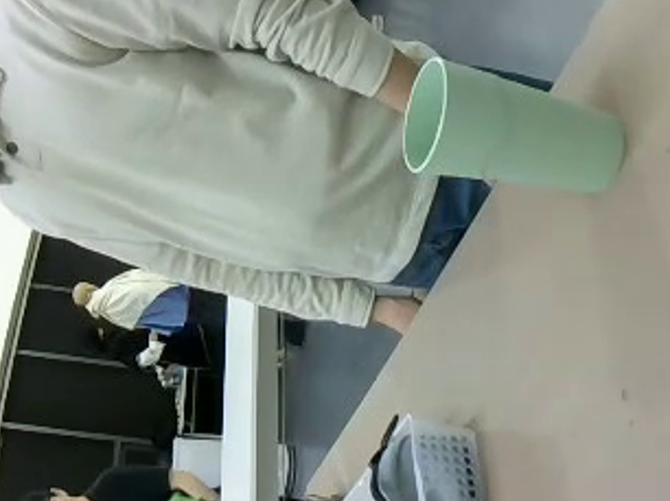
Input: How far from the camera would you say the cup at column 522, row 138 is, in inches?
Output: 22.0 inches
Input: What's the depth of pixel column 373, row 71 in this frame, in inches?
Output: 33.6 inches
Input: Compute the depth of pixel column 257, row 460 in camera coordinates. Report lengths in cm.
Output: 219.6 centimetres
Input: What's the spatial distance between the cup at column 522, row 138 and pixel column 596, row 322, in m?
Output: 0.158 metres
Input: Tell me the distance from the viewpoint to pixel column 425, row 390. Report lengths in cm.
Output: 92.9 centimetres
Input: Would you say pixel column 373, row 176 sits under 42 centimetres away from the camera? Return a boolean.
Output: false
